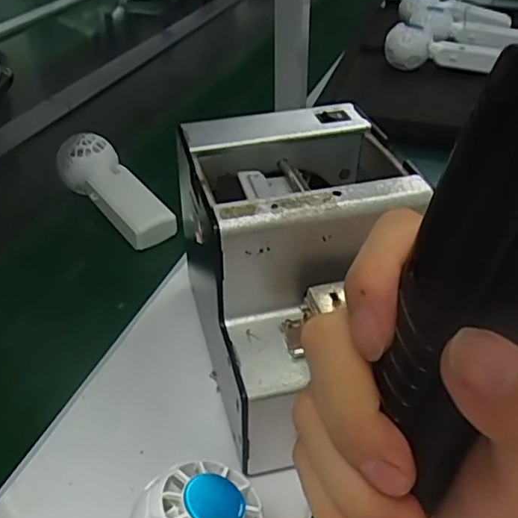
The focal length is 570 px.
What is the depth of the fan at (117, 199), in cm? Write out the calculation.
Opposite edges: (66, 139), (160, 243)
Actual span ≈ 14.0 cm
Span in the image = sqrt((160 - 66)^2 + (243 - 139)^2) = 140 px
Depth = focal length * actual span / span in the image = 570 * 14.0 / 140 = 57.0 cm
